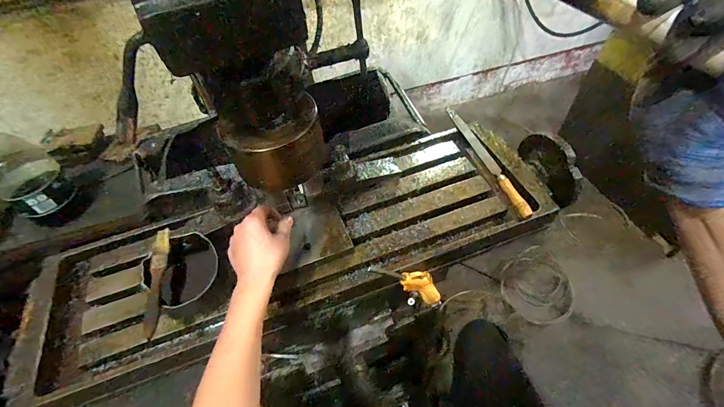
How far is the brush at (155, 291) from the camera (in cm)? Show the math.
Opposite edges: (164, 228), (147, 340)
Real size across the view ~ 14.8 cm
Apparent size = sqrt((164 - 147)**2 + (340 - 228)**2) = 113 px
Focal length ~ 340 px
Depth = focal length * real size / apparent size = 340 * 14.8 / 113 = 44.5 cm
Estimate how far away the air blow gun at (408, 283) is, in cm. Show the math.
Opposite edges: (370, 267), (434, 305)
Real size across the view ~ 11.4 cm
Apparent size = sqrt((434 - 370)**2 + (305 - 267)**2) = 74 px
Depth = focal length * real size / apparent size = 340 * 11.4 / 74 = 52.4 cm
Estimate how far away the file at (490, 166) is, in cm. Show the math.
Opposite edges: (449, 109), (528, 218)
Real size across the view ~ 24.0 cm
Apparent size = sqrt((528 - 449)**2 + (218 - 109)**2) = 135 px
Depth = focal length * real size / apparent size = 340 * 24.0 / 135 = 60.4 cm
